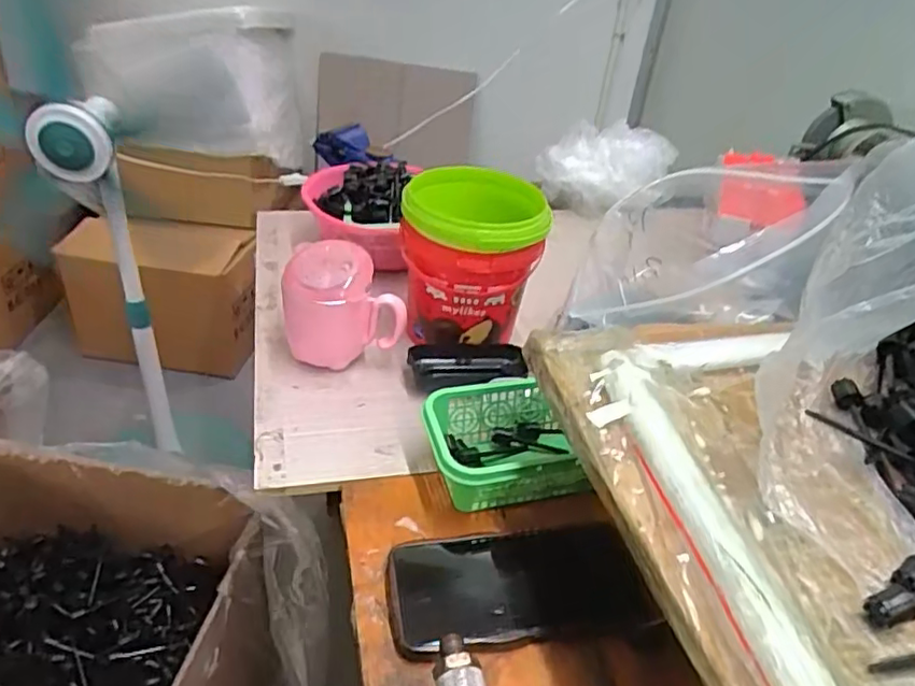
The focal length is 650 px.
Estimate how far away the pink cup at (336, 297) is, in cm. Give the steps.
Endpoints: (340, 239), (340, 370)
Physical span ~ 12.1 cm
Span in pixels = 370 - 239 = 131 px
Depth = focal length * physical span / span in pixels = 650 * 12.1 / 131 = 60.0 cm
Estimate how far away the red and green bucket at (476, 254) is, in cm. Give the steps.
Endpoints: (476, 166), (476, 343)
Physical span ~ 17.2 cm
Span in pixels = 343 - 166 = 177 px
Depth = focal length * physical span / span in pixels = 650 * 17.2 / 177 = 63.2 cm
